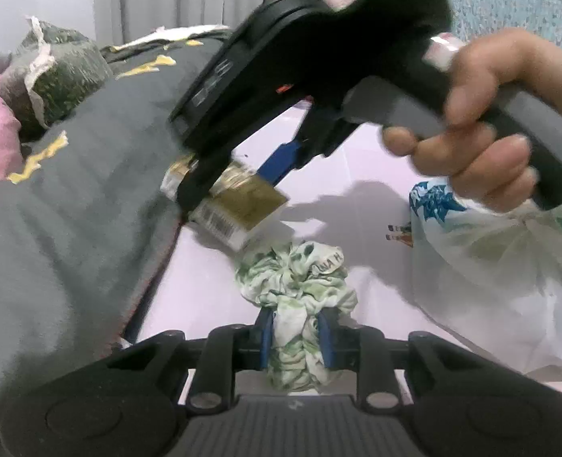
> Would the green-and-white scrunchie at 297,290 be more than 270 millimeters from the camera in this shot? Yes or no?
No.
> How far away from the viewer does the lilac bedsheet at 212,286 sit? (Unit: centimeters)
20.2 centimeters.
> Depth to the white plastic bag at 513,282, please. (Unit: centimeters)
15.2 centimeters.
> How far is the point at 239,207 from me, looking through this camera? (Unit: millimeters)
193 millimeters.
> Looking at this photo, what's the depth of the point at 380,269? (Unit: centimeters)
22.9 centimeters.
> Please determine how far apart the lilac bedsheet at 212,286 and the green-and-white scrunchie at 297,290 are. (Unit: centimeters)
8.4 centimeters.
